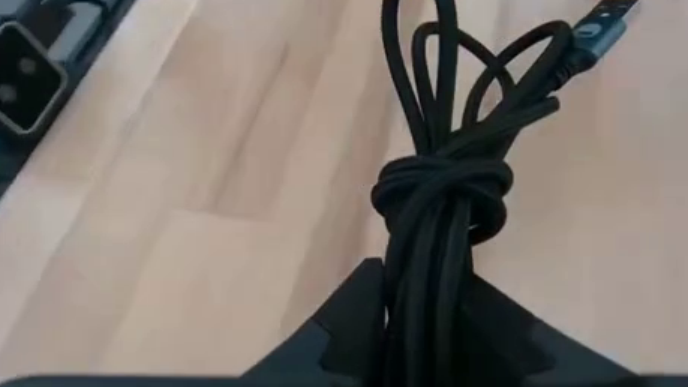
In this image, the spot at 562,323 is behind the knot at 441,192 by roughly ninety-three millimetres.
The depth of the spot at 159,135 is two hundred sixty-four millimetres.
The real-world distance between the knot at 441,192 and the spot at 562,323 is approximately one hundred twenty-five millimetres.
